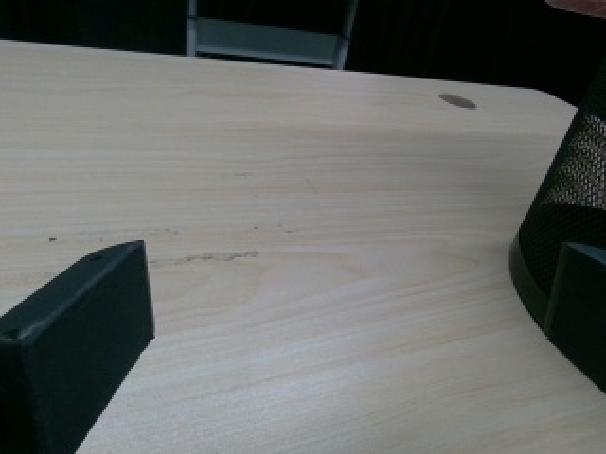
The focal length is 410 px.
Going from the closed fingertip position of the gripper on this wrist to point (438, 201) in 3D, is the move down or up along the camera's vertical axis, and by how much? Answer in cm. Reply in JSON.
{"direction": "up", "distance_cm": 2.7}

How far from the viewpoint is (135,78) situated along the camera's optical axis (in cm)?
39.1

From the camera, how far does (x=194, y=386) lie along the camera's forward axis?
0.156m

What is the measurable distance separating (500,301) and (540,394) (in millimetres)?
57

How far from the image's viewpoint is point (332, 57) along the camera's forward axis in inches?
71.82

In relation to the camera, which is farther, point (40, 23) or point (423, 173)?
point (40, 23)

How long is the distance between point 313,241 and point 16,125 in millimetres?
223

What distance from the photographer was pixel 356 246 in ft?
0.797

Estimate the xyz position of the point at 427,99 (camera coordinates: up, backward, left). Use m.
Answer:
(0.160, -0.509, -0.155)

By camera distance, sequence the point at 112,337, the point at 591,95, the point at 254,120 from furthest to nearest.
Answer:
1. the point at 254,120
2. the point at 591,95
3. the point at 112,337

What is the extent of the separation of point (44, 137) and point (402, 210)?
0.816 feet

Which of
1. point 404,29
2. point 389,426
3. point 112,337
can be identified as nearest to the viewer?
point 112,337

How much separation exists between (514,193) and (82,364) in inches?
13.75

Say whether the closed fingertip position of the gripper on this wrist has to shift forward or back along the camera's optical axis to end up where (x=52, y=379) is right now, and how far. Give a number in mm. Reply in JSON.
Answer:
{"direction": "back", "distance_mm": 55}

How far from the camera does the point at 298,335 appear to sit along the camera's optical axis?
0.184m

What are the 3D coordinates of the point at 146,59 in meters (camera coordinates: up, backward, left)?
(0.178, -0.438, 0.165)

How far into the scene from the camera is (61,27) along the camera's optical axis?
61.27 inches

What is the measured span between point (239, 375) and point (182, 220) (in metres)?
0.104

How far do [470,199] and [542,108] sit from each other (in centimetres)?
37.1

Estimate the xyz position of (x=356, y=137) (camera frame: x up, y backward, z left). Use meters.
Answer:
(0.082, -0.372, -0.049)

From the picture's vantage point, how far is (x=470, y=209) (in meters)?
0.303

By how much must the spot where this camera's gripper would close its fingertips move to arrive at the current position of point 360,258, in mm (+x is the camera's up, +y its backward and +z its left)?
(-10, -122, -21)

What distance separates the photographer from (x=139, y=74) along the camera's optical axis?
0.398 metres

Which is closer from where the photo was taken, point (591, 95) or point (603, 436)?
point (603, 436)

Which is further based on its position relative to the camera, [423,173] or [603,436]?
[423,173]

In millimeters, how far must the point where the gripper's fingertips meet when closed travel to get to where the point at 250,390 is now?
79

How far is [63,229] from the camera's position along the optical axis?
0.212 meters
